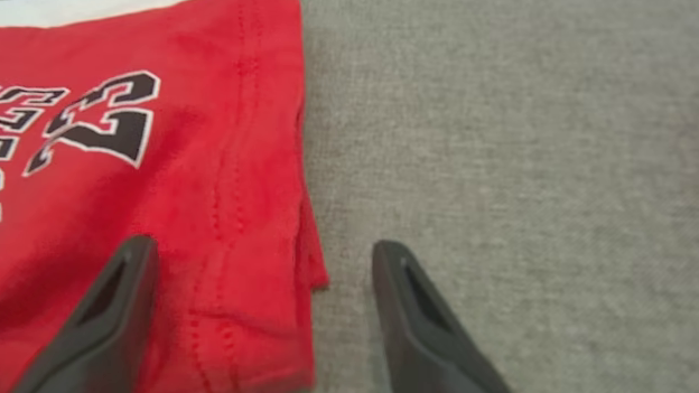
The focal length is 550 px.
When point (x=646, y=44) and point (x=71, y=221) are compared by distance to the camera, the closer is point (x=71, y=221).
The estimated depth of point (x=39, y=176) from the camera is 11cm.
In this image, the depth of point (x=73, y=325) is roughly 8cm.
The distance between the lens and point (x=232, y=67) is 14cm.
